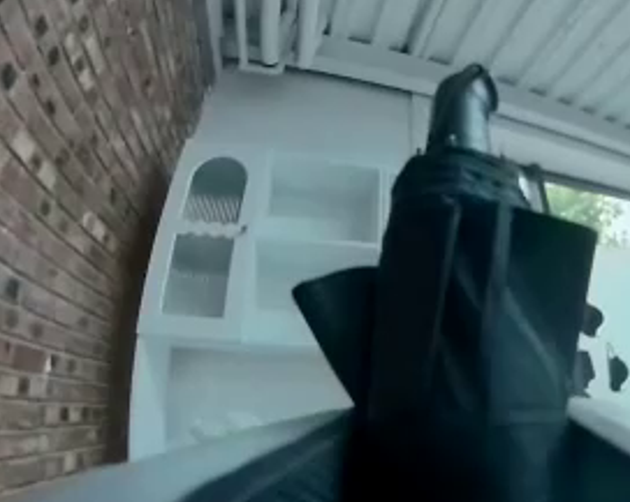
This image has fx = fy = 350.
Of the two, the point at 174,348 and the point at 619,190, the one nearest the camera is the point at 174,348.
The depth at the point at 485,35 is 1.51 m.
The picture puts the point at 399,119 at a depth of 1.73 m.
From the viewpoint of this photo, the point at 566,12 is 1.23 m away.
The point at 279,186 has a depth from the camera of 1.38 m.
